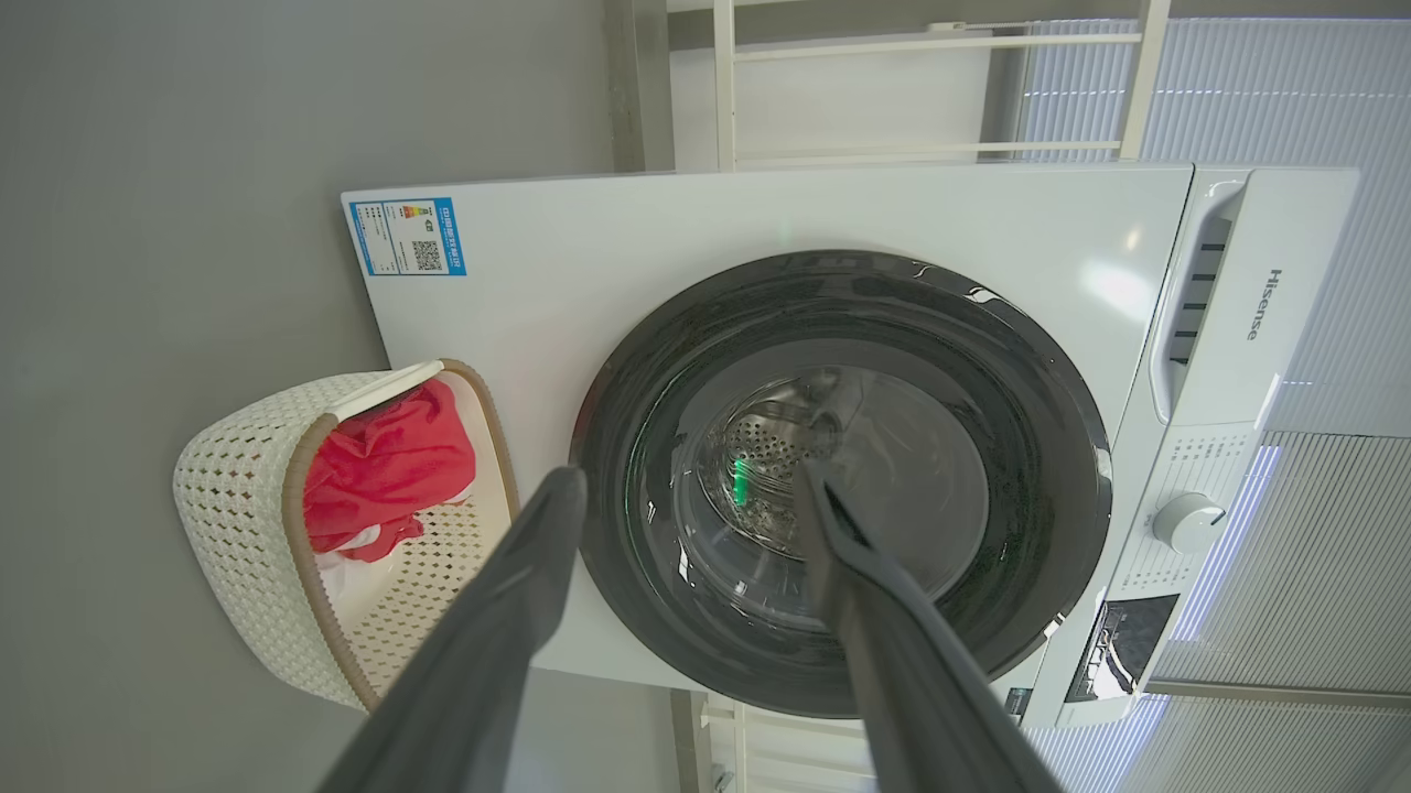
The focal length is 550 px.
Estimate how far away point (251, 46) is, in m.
0.388
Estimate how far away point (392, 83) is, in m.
0.523
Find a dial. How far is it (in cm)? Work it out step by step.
Position in the image: (1188, 521)
Edges: (1171, 547), (1205, 497)
Span in pixels = sqrt((1205 - 1171)**2 + (547 - 497)**2) = 60 px
Actual span ~ 5.0 cm
Distance = focal length * actual span / span in pixels = 550 * 5.0 / 60 = 45.8 cm
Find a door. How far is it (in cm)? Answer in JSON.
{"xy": [1037, 441], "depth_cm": 40.7}
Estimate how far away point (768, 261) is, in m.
0.385
